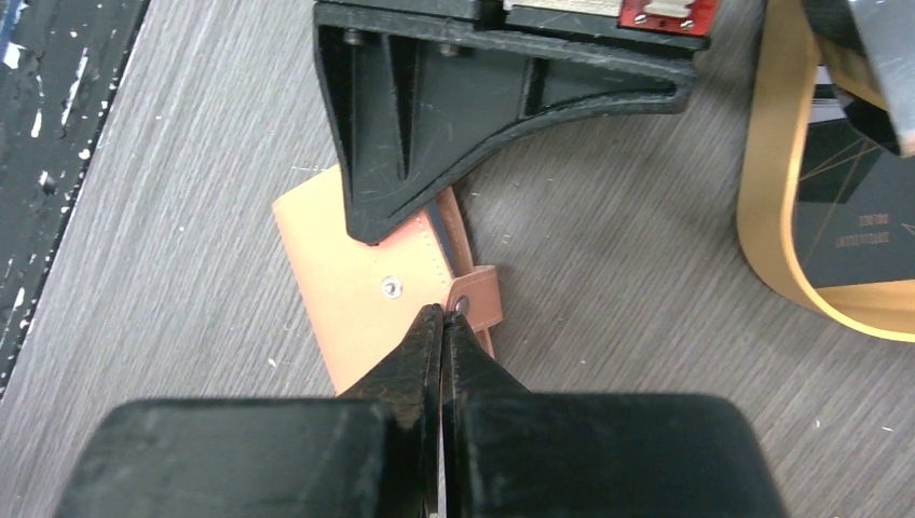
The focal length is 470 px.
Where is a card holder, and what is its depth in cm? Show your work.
Position in the image: (367, 285)
Edge pixels: (303, 299), (467, 241)
Size in the image = √((467 - 303)² + (299 - 241)²) = 174 px
Real size ≈ 7.4 cm
Distance = focal length · real size / size in the image = 470 · 7.4 / 174 = 20.0 cm
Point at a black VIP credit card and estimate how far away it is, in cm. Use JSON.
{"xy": [856, 191], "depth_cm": 15.0}
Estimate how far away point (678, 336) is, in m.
0.194
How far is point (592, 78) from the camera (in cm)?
11.6
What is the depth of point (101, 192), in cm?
23.0
